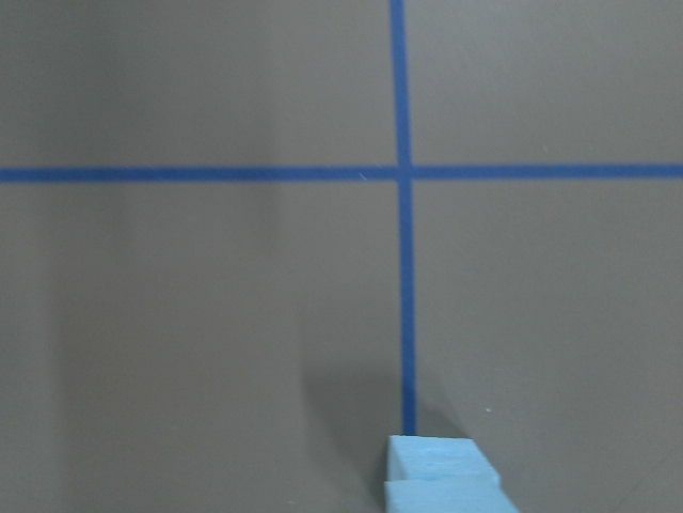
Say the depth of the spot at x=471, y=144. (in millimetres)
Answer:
It's about 343 mm away.
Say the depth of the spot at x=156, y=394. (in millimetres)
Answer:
It's about 342 mm away.
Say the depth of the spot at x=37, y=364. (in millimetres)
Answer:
It's about 338 mm away.
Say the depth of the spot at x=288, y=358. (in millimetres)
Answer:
It's about 344 mm away.
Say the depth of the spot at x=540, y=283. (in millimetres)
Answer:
It's about 350 mm away.
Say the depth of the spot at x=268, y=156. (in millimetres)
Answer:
It's about 338 mm away.
